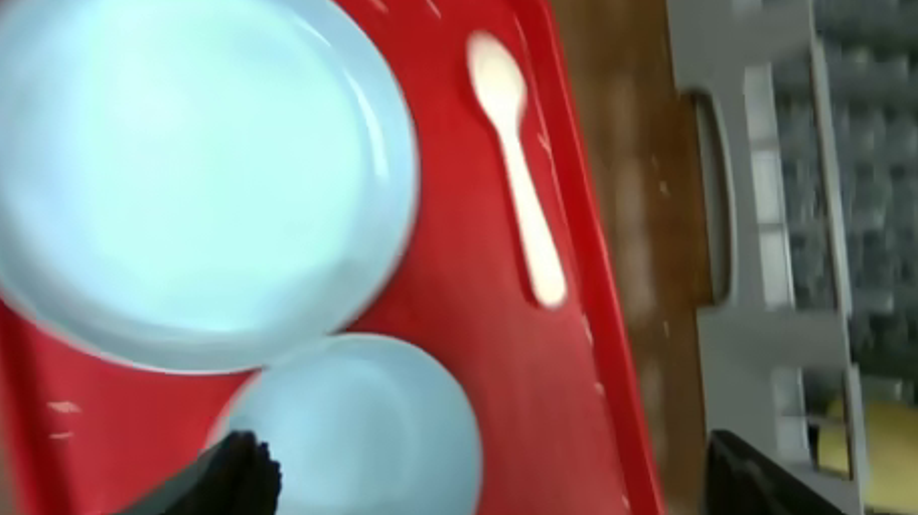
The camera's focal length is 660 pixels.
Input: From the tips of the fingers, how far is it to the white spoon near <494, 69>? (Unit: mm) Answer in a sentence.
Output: Measured from the fingertips, the white spoon near <494, 69> is 303 millimeters away.
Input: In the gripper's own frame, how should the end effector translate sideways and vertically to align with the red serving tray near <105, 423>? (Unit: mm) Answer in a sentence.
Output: The gripper should go 157 millimeters to the left and 116 millimeters down.
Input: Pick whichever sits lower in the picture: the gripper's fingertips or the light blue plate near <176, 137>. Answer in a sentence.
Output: In the picture, the gripper's fingertips appear lower than the light blue plate near <176, 137>.
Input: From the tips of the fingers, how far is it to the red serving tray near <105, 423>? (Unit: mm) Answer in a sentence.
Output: Measured from the fingertips, the red serving tray near <105, 423> is 237 millimeters away.
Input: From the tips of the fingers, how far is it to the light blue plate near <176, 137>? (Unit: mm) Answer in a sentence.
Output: Measured from the fingertips, the light blue plate near <176, 137> is 246 millimeters away.
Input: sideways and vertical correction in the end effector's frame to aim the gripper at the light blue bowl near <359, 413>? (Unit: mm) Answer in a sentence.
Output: The gripper should go 62 millimeters to the left and 146 millimeters down.
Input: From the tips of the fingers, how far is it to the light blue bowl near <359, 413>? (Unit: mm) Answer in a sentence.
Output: Measured from the fingertips, the light blue bowl near <359, 413> is 237 millimeters away.
